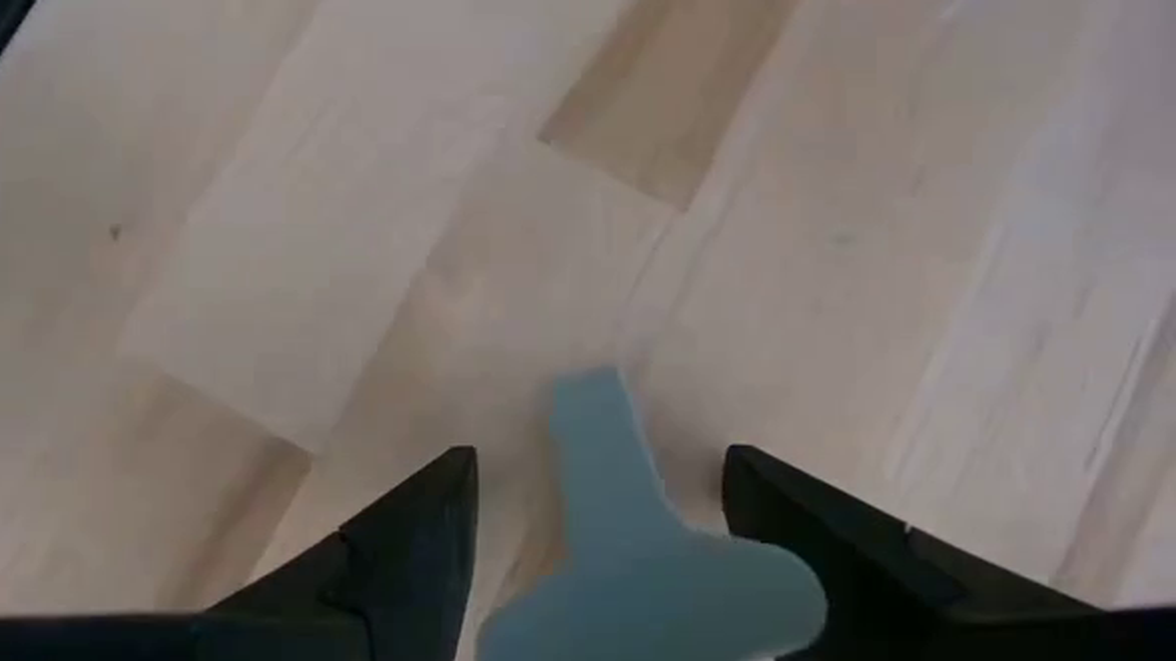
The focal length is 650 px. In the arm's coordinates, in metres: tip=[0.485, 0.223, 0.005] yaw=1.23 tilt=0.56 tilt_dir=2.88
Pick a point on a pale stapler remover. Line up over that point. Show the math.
Pale stapler remover: pixel (627, 570)
Going straight down, the gripper lands at: (613, 469)
Error right in the image ≈ 0.000 m
Error up in the image ≈ -0.012 m
Image right, in the arm's axes = (cos(yaw), sin(yaw)) = (cos(1.23), sin(1.23)) = (0.334, 0.942)
Image up, in the arm's axes = (-sin(yaw), cos(yaw)) = (-0.942, 0.334)
Move = error right × image right + error up × image up = 0.000 × (0.334, 0.942) + (-0.012) × (-0.942, 0.334) = (0.011, -0.004) m
New position = tip + move = (0.485, 0.223) + (0.011, -0.004) = (0.496, 0.219) m
Length of the move = √(0.011² + (-0.004)²) = 0.012 m
Lined up before the move (within 0.02 m)? 0.012 < 0.02, so yes
